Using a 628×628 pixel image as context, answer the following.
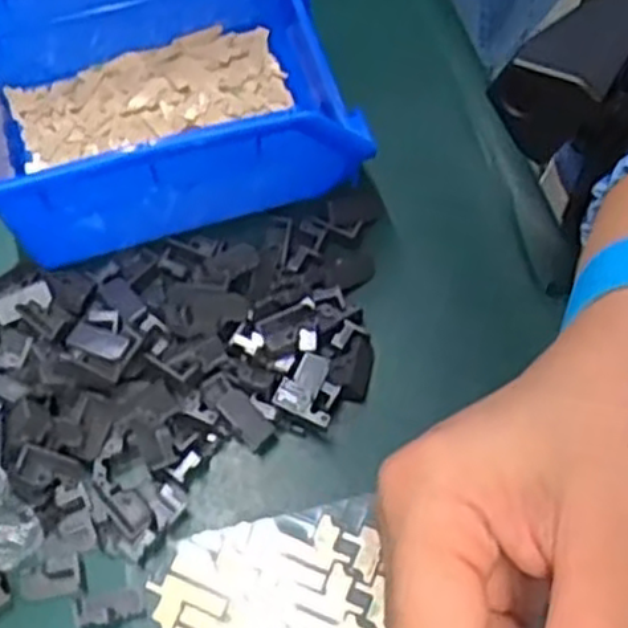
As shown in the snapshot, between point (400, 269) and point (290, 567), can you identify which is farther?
point (400, 269)

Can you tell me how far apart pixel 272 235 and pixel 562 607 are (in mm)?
204

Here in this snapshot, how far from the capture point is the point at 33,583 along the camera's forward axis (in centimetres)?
30.9

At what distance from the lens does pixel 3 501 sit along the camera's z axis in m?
0.284

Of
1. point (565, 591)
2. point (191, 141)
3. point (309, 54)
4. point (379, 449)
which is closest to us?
point (565, 591)

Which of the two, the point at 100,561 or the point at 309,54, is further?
the point at 309,54

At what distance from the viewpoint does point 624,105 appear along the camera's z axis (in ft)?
0.916

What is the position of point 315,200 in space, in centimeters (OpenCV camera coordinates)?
(0.1, -4.4, 36.1)

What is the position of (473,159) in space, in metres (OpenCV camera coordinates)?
(0.064, -0.062, 0.375)

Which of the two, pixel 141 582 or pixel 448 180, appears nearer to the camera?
pixel 141 582

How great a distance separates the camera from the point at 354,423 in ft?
1.094

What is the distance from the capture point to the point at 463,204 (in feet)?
1.230

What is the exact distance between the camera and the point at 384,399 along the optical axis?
0.336m

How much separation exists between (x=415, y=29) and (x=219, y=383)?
19.9 centimetres

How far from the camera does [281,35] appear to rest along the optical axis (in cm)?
39.0

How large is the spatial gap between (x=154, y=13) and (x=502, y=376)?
0.670 feet

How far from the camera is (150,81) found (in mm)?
384

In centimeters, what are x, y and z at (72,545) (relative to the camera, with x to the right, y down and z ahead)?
(-8.0, 7.7, 31.1)

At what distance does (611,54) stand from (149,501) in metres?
0.208

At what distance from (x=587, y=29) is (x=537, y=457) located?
16.1 cm

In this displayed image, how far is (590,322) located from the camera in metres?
0.234

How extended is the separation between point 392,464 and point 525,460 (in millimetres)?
28

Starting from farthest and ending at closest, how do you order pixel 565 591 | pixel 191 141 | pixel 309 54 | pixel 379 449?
pixel 309 54, pixel 379 449, pixel 191 141, pixel 565 591
